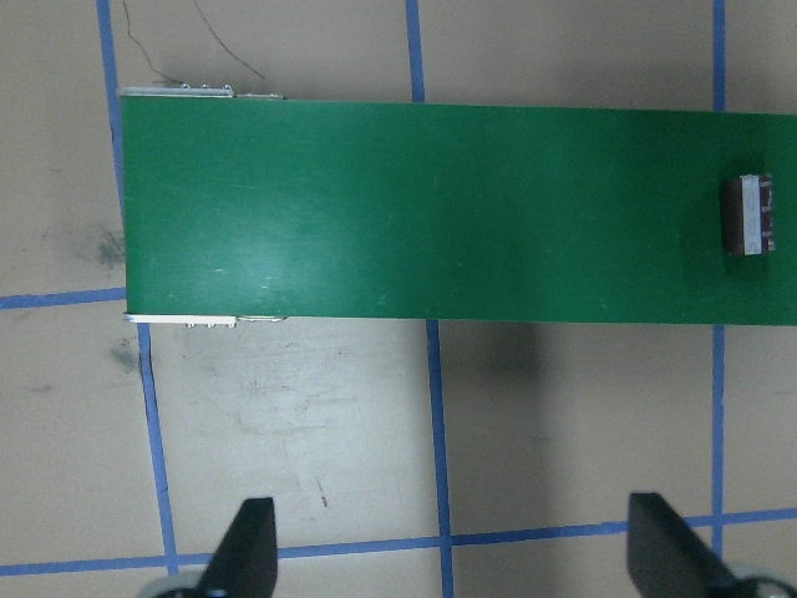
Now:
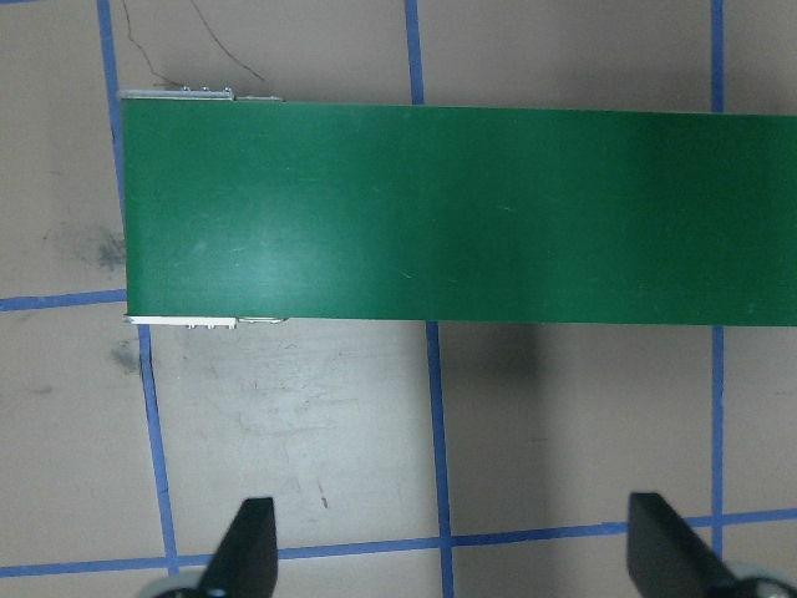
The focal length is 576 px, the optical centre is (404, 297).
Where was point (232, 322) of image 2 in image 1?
[231, 320]
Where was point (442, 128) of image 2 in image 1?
[442, 126]
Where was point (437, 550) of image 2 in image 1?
[437, 549]
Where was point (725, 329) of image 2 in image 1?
[725, 328]
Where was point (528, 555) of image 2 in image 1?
[528, 554]
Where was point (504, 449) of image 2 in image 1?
[504, 447]
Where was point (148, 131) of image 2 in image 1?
[148, 128]
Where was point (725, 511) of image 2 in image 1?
[725, 510]
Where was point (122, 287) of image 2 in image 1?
[122, 285]
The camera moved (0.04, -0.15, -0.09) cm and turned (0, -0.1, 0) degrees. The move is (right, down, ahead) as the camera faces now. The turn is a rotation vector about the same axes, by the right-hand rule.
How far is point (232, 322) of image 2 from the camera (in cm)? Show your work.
In image 1: (231, 320)
Lens distortion: small
With the camera's turn undone = (231, 320) rotated by (0, 0.1, 0) degrees = (232, 320)
Parallax in y = 320 - 322 = -2 px, too small to triangulate
Depth: about 41.2 cm
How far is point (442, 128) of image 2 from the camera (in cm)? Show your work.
In image 1: (442, 126)
Lens distortion: small
With the camera's turn undone = (442, 126) rotated by (0, 0.1, 0) degrees = (443, 126)
Parallax in y = 126 - 128 = -2 px, too small to triangulate
Depth: about 40.5 cm
